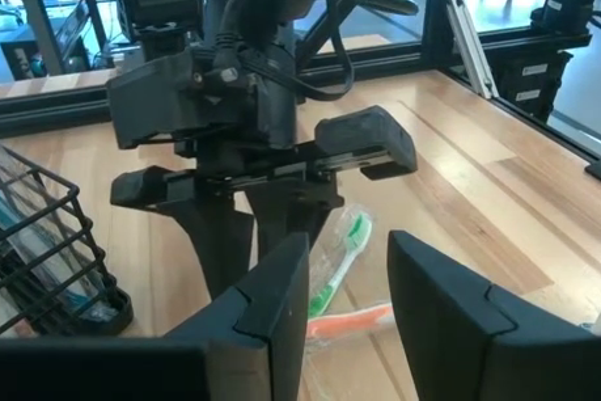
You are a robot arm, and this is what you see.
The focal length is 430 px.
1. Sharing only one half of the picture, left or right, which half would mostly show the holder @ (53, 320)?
left
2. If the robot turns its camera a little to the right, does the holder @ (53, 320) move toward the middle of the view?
no
